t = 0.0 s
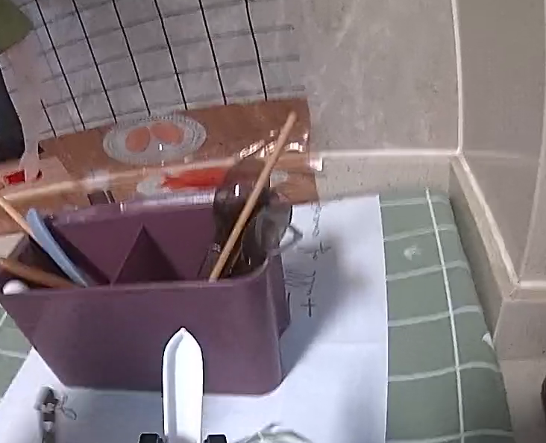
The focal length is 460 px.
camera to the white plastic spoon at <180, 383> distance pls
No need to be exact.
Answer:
12 cm
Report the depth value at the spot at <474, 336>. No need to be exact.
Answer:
29 cm
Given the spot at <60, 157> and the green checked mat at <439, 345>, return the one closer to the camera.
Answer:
the green checked mat at <439, 345>
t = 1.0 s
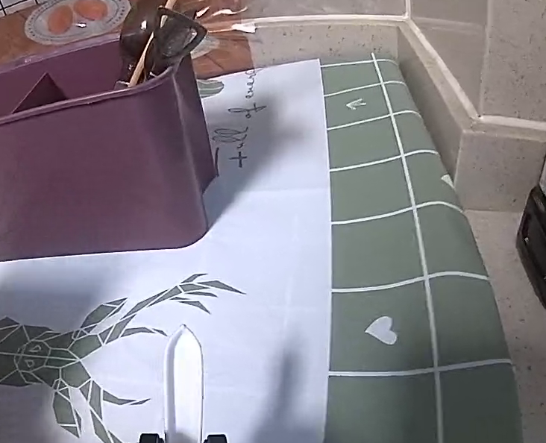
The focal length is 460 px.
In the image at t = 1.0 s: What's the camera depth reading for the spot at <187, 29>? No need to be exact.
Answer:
20 cm
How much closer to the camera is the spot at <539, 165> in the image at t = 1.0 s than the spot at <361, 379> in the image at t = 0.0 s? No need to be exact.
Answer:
5 cm
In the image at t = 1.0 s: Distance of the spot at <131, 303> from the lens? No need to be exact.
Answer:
23 cm
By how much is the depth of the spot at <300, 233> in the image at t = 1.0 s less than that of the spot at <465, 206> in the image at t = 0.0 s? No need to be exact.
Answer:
12 cm
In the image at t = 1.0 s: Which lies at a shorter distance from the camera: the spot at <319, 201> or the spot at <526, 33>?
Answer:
the spot at <526, 33>
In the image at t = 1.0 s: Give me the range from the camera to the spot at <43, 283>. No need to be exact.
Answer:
25 cm
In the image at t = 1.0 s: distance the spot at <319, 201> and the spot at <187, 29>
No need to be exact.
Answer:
13 cm
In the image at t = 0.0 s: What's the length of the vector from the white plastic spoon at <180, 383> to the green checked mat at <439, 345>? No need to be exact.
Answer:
22 cm
